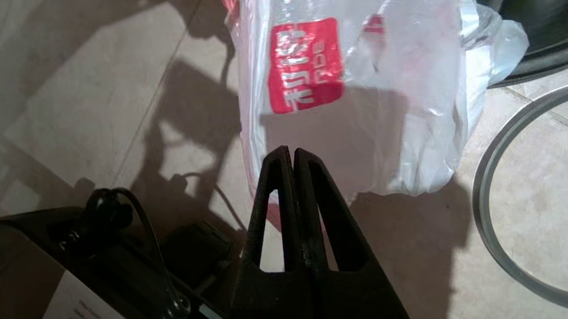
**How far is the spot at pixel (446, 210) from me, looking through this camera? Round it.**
Approx. 45 centimetres.

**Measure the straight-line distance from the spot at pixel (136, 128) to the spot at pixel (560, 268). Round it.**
Approx. 58 centimetres.

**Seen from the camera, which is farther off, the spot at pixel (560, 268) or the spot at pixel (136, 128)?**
The spot at pixel (136, 128).

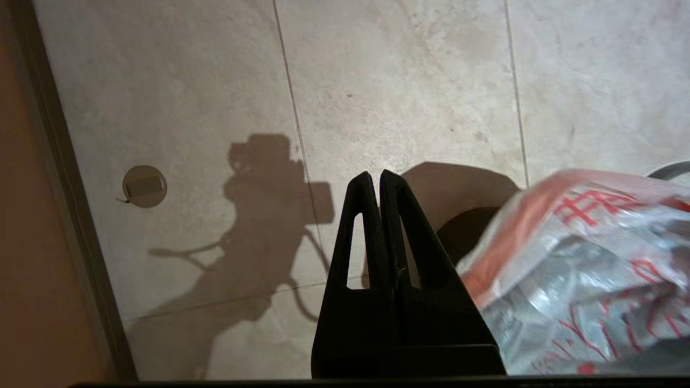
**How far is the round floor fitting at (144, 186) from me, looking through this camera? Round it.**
Approx. 48 centimetres.

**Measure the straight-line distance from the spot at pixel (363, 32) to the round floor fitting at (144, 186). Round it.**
Approx. 37 centimetres.

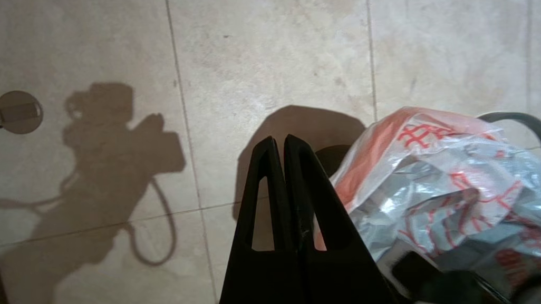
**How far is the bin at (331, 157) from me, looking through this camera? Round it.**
Approx. 57 centimetres.

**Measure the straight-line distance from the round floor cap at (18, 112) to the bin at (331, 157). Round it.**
Approx. 47 centimetres.

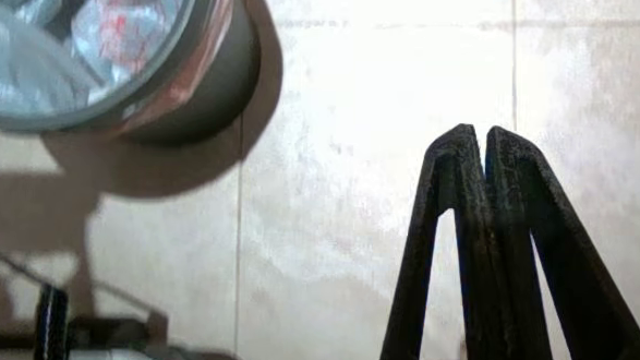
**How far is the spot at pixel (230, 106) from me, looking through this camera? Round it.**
Approx. 77 centimetres.

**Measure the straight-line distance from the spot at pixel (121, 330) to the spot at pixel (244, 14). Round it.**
Approx. 35 centimetres.

